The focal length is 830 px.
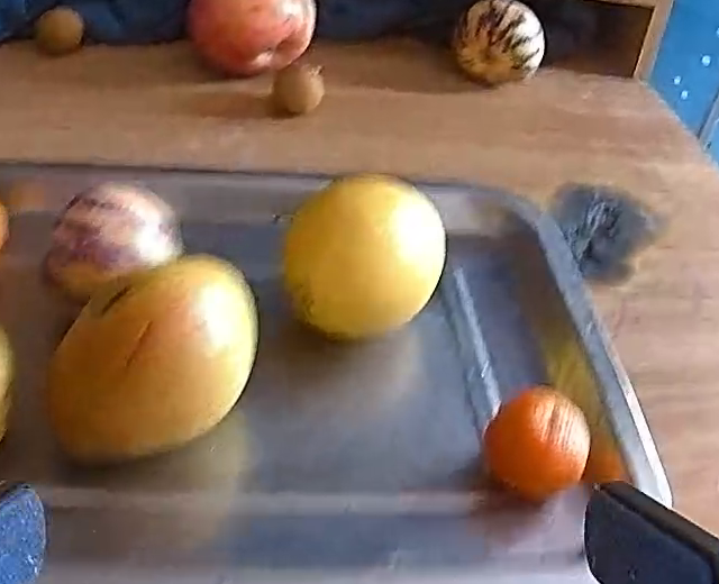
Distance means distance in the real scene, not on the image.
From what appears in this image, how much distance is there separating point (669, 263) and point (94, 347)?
0.866 ft

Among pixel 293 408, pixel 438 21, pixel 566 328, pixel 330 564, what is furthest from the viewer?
pixel 438 21

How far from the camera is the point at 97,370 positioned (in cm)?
23.0

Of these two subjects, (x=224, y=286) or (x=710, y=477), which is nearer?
(x=224, y=286)

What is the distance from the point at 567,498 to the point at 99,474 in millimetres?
148

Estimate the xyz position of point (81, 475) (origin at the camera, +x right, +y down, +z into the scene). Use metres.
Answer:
(-0.083, 0.056, 0.241)

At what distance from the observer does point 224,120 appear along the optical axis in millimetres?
415

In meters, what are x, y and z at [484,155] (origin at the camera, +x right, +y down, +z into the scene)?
(0.064, -0.069, 0.424)

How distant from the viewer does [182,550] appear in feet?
0.744

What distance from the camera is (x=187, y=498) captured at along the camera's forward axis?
0.794 feet

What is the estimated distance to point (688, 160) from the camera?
0.459 m

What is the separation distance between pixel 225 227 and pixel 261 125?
0.302 feet

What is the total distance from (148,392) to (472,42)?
0.322 meters

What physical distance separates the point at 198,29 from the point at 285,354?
0.222m

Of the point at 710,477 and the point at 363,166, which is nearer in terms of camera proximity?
the point at 710,477

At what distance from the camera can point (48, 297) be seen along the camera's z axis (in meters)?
0.297

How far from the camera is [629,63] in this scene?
0.532 m

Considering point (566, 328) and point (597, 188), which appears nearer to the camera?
point (566, 328)

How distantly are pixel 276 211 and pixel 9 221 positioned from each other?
113mm

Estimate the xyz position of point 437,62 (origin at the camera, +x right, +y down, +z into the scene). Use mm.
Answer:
(49, -142, 507)

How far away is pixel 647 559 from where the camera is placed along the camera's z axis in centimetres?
10.8

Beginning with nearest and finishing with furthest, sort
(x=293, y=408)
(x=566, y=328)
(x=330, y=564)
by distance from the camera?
(x=330, y=564) < (x=293, y=408) < (x=566, y=328)

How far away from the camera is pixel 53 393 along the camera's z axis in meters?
0.237
